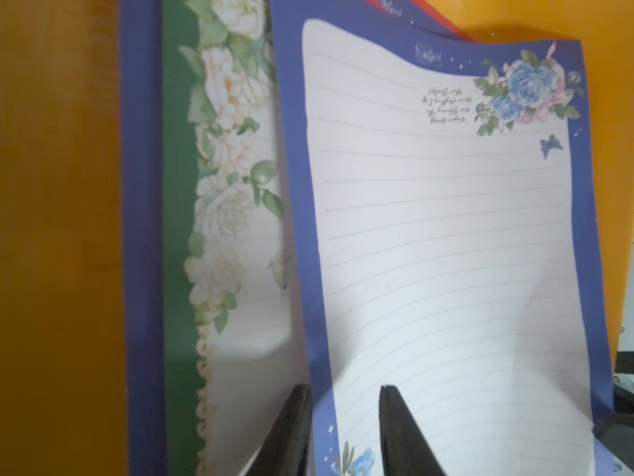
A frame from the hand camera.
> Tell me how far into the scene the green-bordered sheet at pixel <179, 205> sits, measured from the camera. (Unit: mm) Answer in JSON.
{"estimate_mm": 73}
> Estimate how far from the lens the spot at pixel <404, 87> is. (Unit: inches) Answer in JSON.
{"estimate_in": 4.2}
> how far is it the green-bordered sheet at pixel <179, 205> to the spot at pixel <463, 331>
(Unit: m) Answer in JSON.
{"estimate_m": 0.132}
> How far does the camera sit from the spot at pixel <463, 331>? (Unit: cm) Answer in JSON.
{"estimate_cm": 12.8}
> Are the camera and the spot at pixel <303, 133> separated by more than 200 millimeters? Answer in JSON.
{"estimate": false}
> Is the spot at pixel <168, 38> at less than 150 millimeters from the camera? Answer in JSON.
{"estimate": true}
